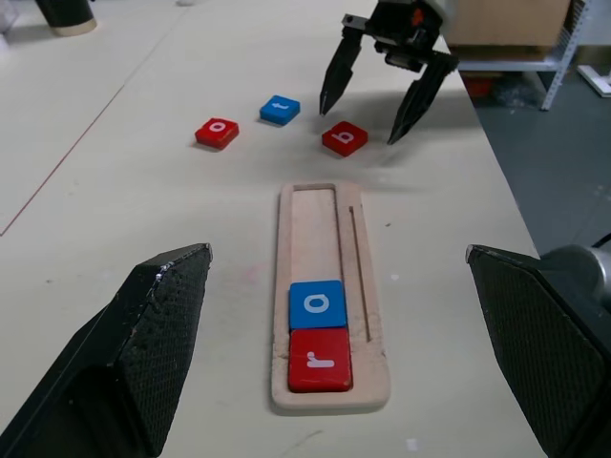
Distance of point <255, 360> from camera < 4in? Yes or no?
=> no
Give me the depth of point <359, 130>. Use inches.
=> approx. 13.3in
Please report how much more distance separates the camera from point <241, 182> than from point <161, 302>. Use inches.
=> approx. 9.3in
Work out how far point <63, 30> is from the camera's viewpoint. Use inches.
=> approx. 21.8in
Tell me if point <531, 405> is nearer to the camera than 2in. Yes or no?
=> no
Tell me the distance from the viewpoint to point <178, 325>. Use inches.
=> approx. 3.1in
What's the spatial distance between point <161, 302> and point <255, 360>? Use inches.
=> approx. 5.7in
